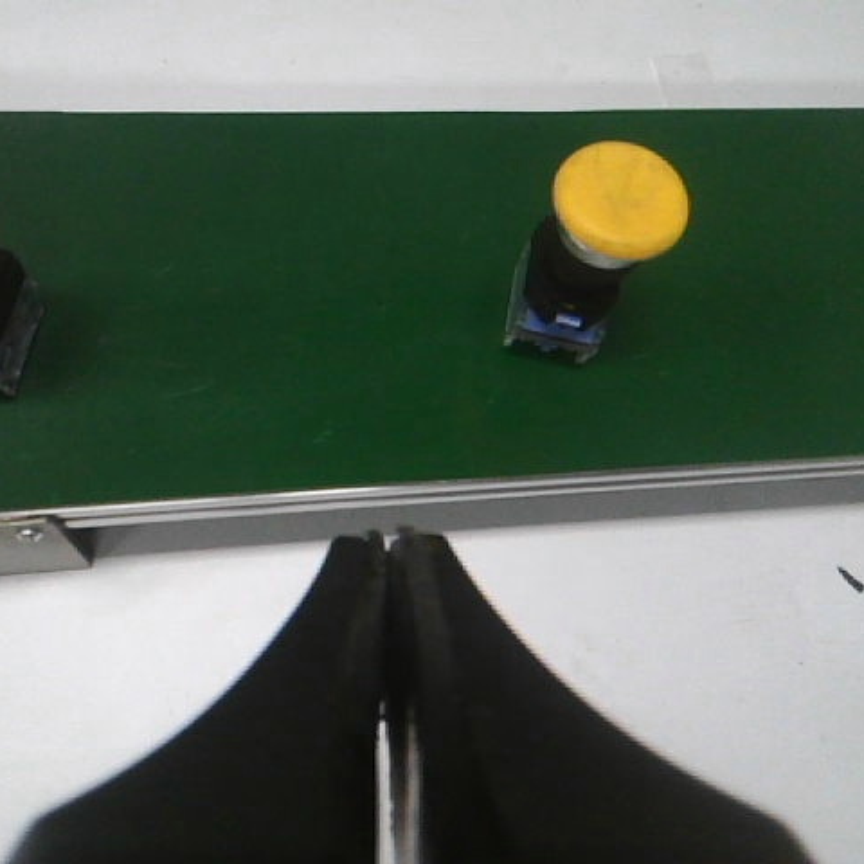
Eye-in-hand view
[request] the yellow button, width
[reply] roughly 4 centimetres
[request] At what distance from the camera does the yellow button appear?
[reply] roughly 24 centimetres
